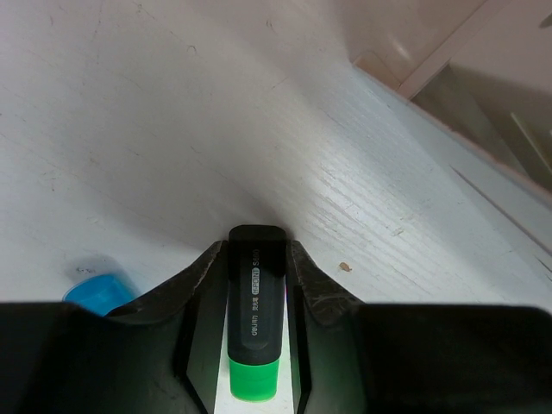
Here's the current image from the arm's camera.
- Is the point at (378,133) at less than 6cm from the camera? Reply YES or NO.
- NO
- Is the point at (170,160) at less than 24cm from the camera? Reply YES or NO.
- YES
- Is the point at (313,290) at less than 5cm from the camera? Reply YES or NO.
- NO
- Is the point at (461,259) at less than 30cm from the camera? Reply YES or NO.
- YES
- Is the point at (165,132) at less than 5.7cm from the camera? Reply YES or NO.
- NO
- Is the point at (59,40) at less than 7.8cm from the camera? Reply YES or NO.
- NO
